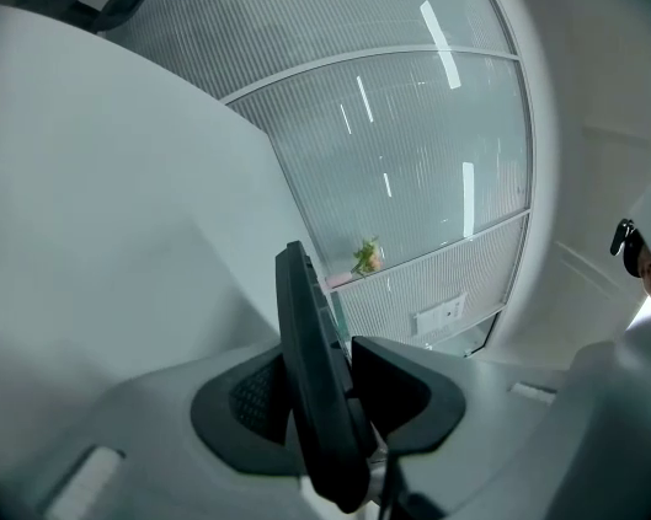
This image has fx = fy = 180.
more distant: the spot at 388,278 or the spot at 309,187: the spot at 388,278
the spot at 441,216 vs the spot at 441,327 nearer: the spot at 441,216
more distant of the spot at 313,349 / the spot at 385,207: the spot at 385,207
